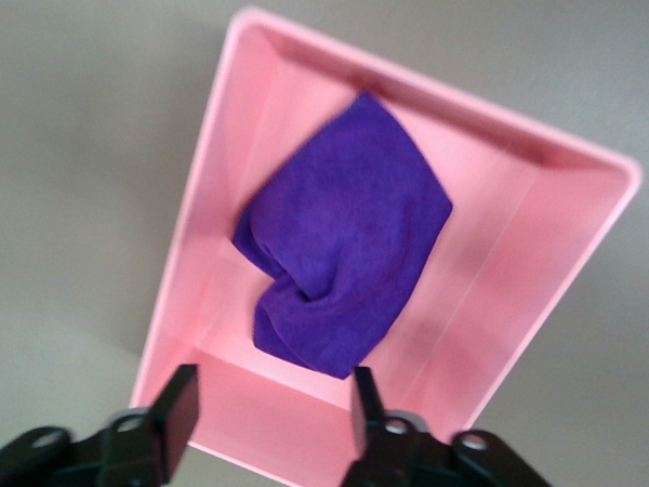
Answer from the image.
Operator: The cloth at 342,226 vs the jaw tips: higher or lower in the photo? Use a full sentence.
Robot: In the photo, the cloth at 342,226 appears higher than the jaw tips.
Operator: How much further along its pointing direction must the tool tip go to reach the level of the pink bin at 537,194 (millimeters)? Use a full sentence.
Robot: Along the tool axis, the pink bin at 537,194 sits beyond the tool tip by 163 millimeters.
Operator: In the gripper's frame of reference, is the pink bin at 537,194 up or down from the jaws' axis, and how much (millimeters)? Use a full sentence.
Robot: The up/down move of the end effector in its own frame that lines it up with the pink bin at 537,194 is 72 millimeters up.
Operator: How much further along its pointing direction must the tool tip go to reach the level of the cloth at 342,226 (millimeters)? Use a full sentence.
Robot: Along the tool axis, the cloth at 342,226 sits beyond the tool tip by 181 millimeters.
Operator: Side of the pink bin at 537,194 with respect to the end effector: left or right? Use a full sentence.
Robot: Aligning the TCP with the pink bin at 537,194 requires a shift to the right.
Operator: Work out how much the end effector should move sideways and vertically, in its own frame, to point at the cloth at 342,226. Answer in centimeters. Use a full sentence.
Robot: The sideways and vertical offset from the gripper's axis to the cloth at 342,226 is 4.2 centimeters to the right and 4.5 centimeters up.
